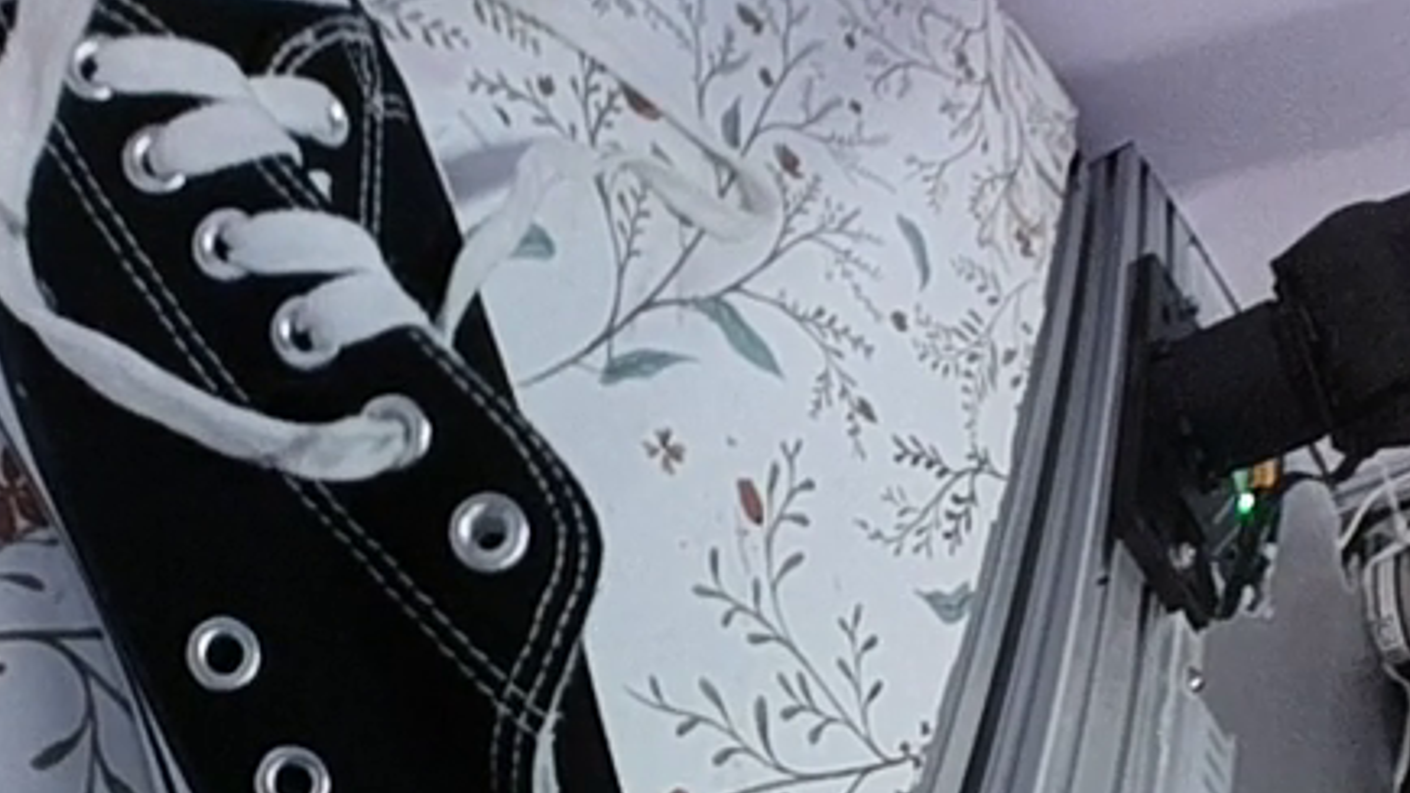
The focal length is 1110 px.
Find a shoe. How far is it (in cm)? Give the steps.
Position in the image: (203, 268)
Edge pixels: (118, 650), (575, 481)
Size in the image = √((575 - 118)² + (650 - 481)²) = 487 px
Physical size ≈ 6.0 cm
Depth = focal length × physical size / size in the image = 1110 × 6.0 / 487 = 13.7 cm
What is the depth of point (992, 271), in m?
0.365
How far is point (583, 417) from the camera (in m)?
0.223
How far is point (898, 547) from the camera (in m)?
0.274
